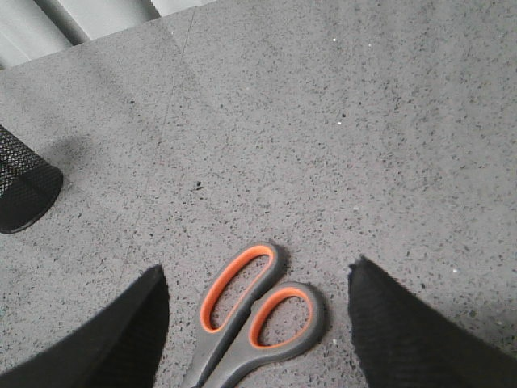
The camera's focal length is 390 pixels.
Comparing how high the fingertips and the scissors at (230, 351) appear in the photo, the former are higher.
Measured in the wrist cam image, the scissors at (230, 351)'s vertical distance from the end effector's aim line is 4.1 inches down.
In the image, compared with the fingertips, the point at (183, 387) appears lower.
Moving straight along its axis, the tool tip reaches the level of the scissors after 3.4 inches.
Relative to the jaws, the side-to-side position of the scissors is 0.7 inches left.
